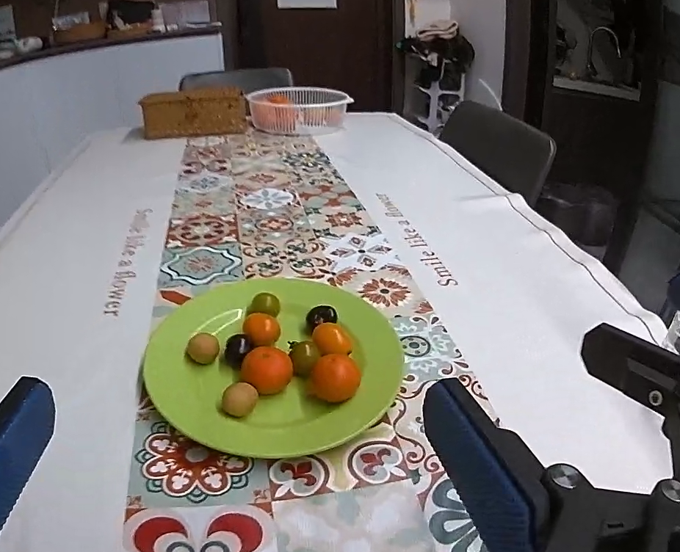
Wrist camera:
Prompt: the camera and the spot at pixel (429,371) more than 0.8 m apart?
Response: no

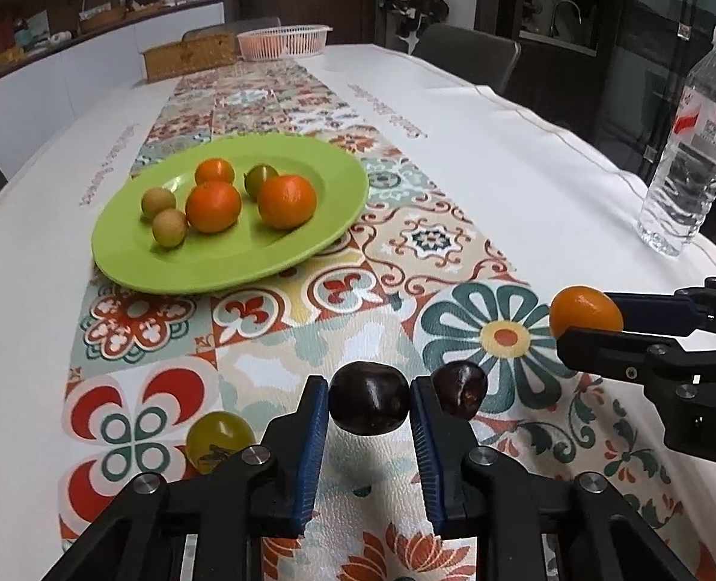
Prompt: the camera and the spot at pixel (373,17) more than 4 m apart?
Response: no

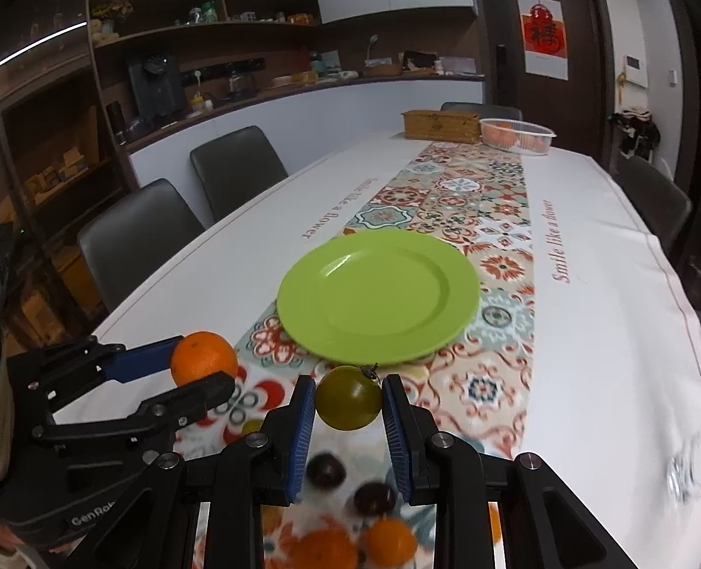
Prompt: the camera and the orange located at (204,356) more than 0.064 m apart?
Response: yes

